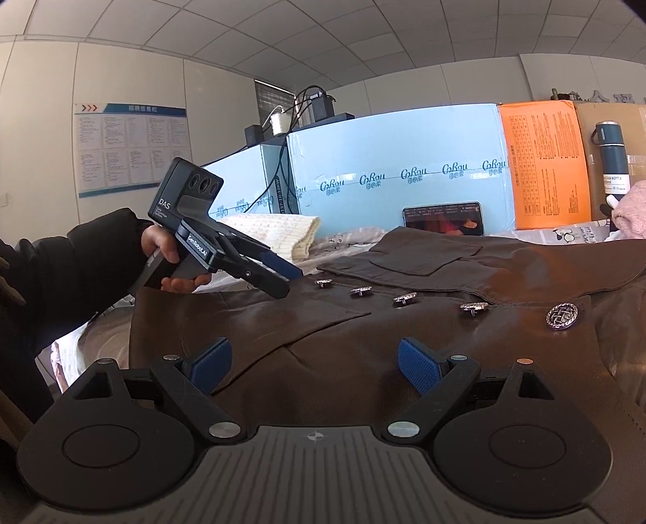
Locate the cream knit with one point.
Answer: <270, 234>
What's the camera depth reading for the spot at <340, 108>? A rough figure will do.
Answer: 14 feet
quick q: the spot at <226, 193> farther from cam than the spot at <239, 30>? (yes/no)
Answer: no
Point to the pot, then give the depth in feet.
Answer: not visible
